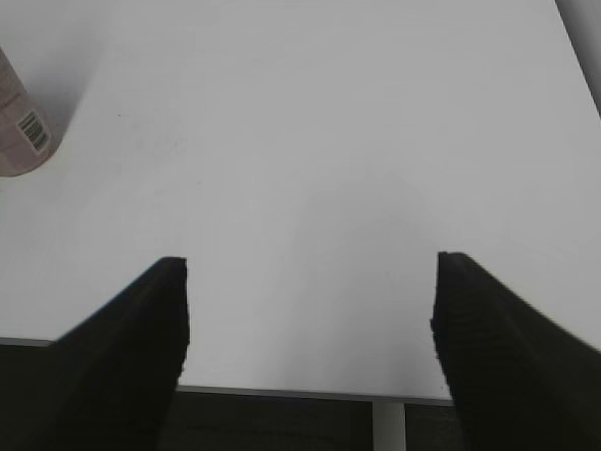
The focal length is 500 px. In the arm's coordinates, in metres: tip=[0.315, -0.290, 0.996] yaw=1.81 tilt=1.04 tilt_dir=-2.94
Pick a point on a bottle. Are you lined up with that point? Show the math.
Bottle: pixel (21, 137)
Where the gripper would land if lowered straight down: (284, 442)
Error right in the picture ~ -0.211 m
Error up in the picture ~ 0.216 m
Picture right, in the arm's axes = (cos(yaw), sin(yaw)) = (cos(1.81), sin(1.81)) = (-0.237, 0.972)
Picture up, in the arm's axes = (-sin(yaw), cos(yaw)) = (-0.972, -0.237)
Move = error right * picture right + error up * picture up = -0.211 * (-0.237, 0.972) + 0.216 * (-0.972, -0.237) = (-0.160, -0.256) m
New position = tip + move = (0.315, -0.290) + (-0.160, -0.256) = (0.155, -0.546) m
Length of the move = sqrt((-0.160)**2 + (-0.256)**2) = 0.302 m
Lined up (within 0.02 m)? 0.302 >= 0.02, so no
